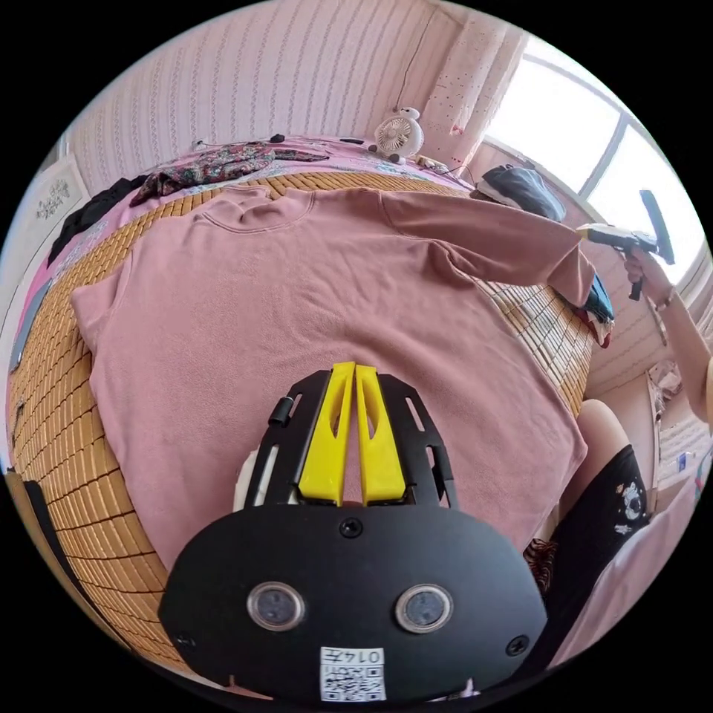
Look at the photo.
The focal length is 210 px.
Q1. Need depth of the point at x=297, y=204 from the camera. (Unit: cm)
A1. It's about 25.6 cm away.

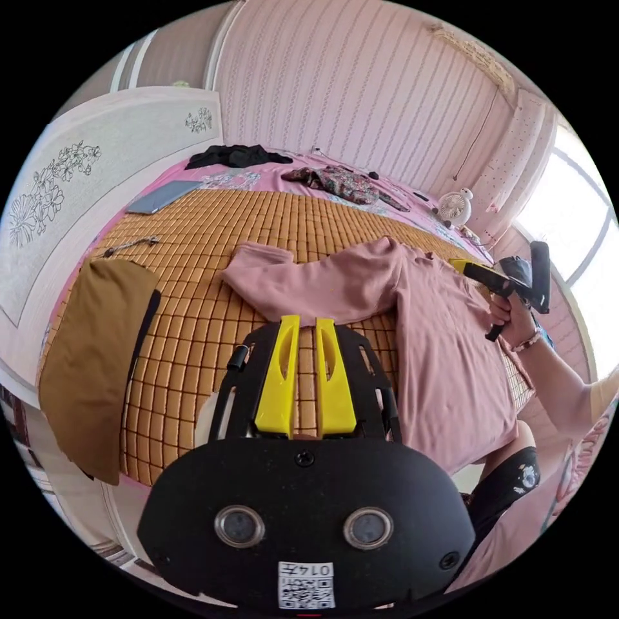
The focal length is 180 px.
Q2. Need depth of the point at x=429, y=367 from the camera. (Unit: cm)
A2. It's about 26.7 cm away.

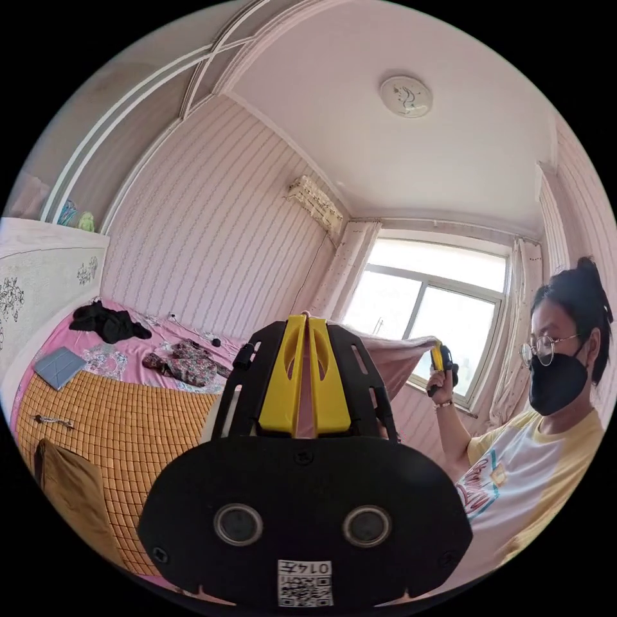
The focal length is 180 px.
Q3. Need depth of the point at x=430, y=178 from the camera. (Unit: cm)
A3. It's about 132.4 cm away.

